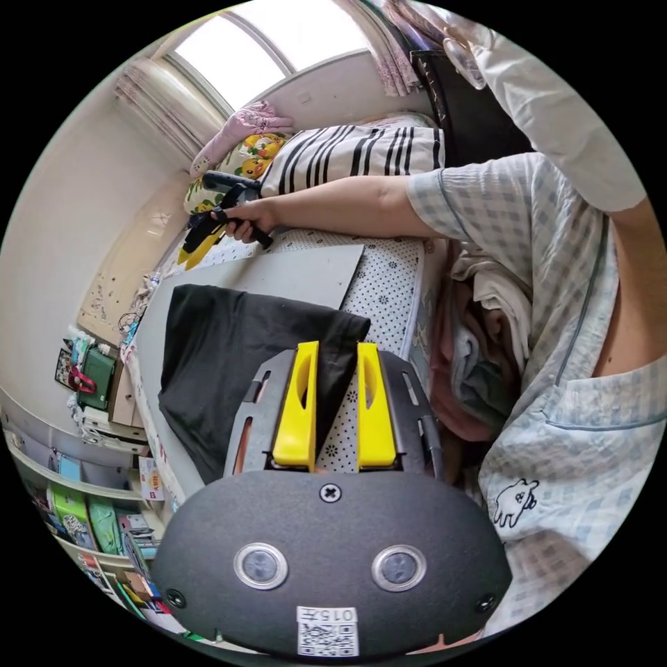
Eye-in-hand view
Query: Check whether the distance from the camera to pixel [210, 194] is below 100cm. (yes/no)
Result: No
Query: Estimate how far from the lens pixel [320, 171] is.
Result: Close to 41.1cm.
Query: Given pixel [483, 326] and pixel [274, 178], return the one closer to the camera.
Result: Pixel [483, 326] is nearer.
